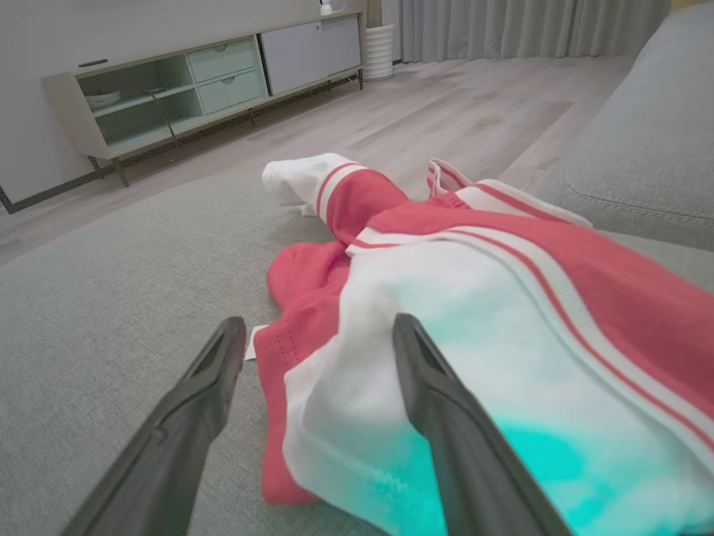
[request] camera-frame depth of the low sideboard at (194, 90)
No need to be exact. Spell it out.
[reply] one thousand eight hundred thirty-eight millimetres
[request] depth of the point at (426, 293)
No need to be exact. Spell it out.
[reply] one hundred eighteen millimetres
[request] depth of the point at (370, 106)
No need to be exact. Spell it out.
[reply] two thousand three hundred seventy-four millimetres
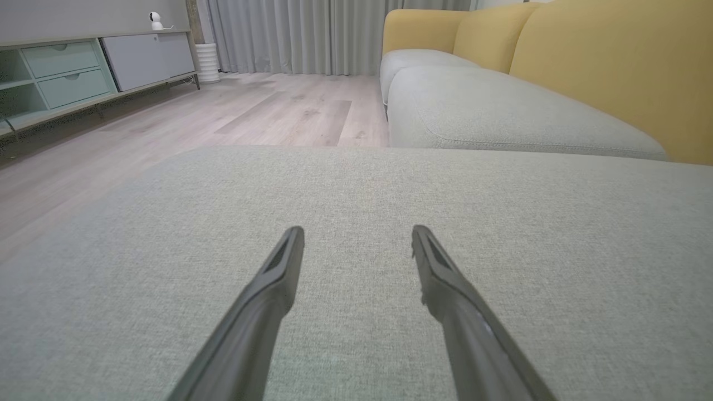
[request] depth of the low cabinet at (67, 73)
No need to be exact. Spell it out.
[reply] one thousand three hundred sixty-seven millimetres
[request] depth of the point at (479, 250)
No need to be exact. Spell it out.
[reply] two hundred five millimetres
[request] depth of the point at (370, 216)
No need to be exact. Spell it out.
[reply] two hundred forty millimetres
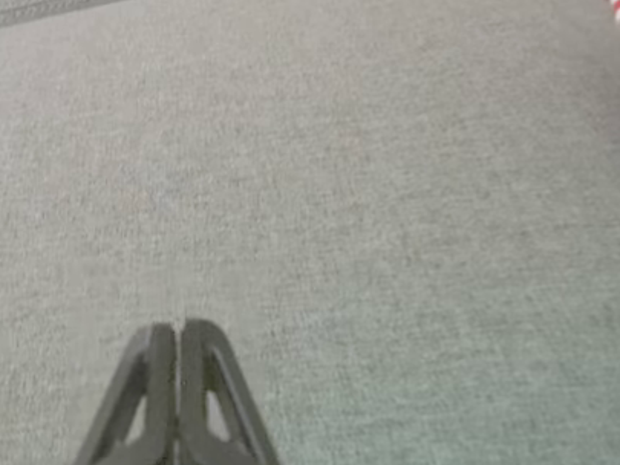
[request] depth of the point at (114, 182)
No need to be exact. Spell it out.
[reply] two hundred thirty-one millimetres
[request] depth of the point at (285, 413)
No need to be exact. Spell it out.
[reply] one hundred sixty-two millimetres
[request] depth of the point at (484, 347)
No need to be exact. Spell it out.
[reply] one hundred seventy-three millimetres
